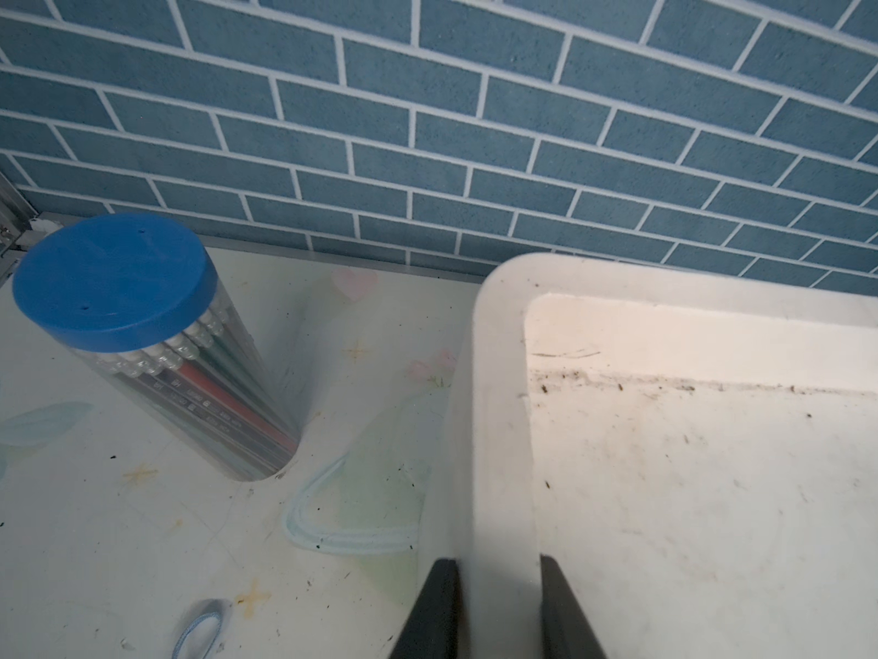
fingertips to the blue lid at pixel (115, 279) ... left by 16.8 cm; up by 4.2 cm; forward by 9.9 cm
